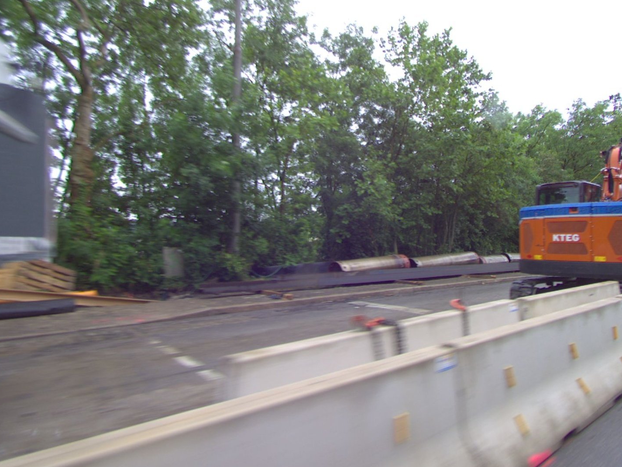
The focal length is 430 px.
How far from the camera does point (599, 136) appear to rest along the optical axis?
34.4m

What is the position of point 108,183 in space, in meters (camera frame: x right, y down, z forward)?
(-7.04, -1.68, 15.19)

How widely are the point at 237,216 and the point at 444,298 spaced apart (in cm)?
660

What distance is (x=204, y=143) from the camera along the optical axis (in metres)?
11.6

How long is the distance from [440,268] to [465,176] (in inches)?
232

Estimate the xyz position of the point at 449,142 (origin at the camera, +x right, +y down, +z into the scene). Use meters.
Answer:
(5.27, -3.32, 16.39)

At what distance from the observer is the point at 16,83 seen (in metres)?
4.03

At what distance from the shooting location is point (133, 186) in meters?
13.3

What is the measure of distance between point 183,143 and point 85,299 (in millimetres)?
5003

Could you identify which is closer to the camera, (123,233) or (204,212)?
(123,233)

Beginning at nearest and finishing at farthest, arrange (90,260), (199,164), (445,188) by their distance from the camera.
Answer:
(90,260) → (199,164) → (445,188)

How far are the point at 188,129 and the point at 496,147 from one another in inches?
566

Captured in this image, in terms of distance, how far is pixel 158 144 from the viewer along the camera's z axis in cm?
1243

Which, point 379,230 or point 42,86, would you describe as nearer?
point 42,86

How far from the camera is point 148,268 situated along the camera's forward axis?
11410 millimetres

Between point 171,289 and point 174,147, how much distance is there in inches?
149

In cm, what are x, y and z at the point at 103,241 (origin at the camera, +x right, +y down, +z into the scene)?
(-509, 20, 1070)

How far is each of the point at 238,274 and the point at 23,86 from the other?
29.8 feet

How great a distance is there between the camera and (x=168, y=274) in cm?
1187

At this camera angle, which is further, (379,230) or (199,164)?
(379,230)

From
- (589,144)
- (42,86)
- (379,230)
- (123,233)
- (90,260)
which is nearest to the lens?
(42,86)

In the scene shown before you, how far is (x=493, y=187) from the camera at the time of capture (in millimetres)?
19913

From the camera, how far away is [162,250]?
1184cm
